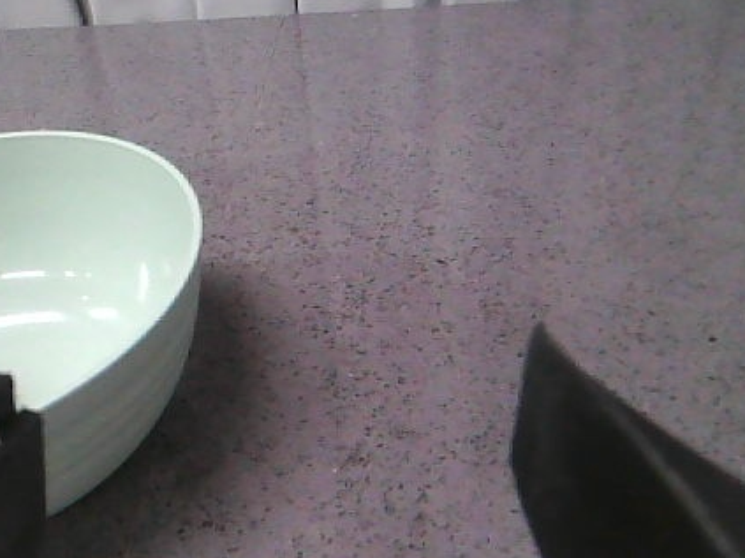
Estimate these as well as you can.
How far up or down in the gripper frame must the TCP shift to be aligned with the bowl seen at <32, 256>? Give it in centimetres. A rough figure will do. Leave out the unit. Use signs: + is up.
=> -11
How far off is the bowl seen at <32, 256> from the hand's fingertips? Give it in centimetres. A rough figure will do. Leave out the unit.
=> 33
